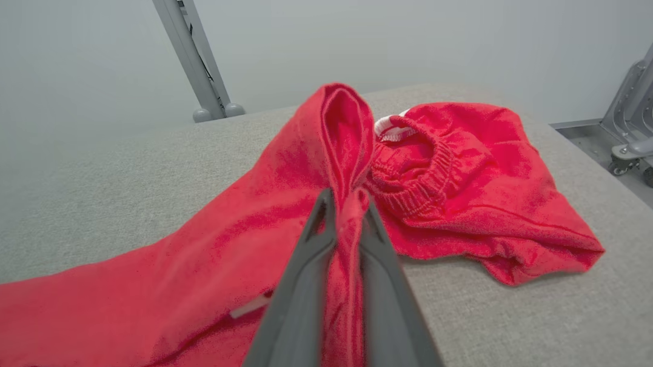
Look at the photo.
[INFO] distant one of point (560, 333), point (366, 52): point (366, 52)
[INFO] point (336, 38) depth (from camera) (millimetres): 590
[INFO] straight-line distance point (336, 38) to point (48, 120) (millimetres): 626
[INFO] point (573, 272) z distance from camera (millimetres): 178
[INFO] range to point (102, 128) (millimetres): 665
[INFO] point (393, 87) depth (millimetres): 664
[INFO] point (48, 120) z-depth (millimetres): 638
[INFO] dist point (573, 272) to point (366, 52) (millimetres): 551
